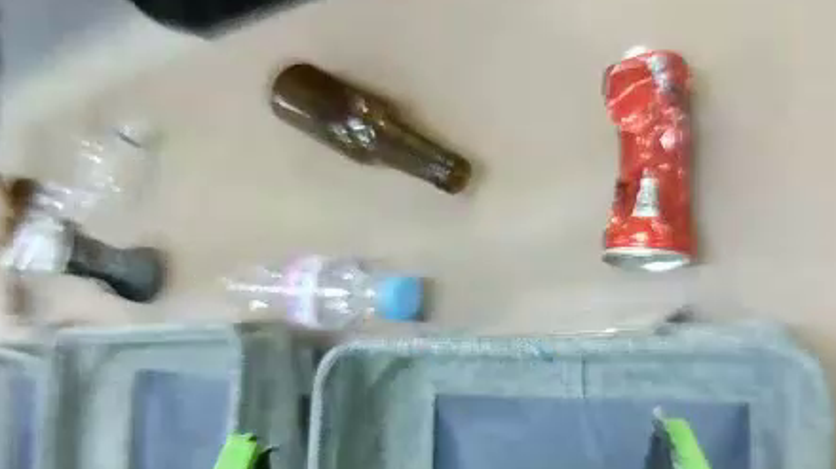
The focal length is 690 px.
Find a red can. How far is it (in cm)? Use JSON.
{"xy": [652, 236], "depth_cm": 35.7}
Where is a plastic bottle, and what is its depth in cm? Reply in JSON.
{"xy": [318, 293], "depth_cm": 53.8}
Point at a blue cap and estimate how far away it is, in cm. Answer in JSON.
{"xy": [398, 293], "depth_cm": 45.1}
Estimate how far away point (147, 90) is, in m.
0.731
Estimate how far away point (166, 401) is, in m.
0.601
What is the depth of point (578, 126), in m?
0.443
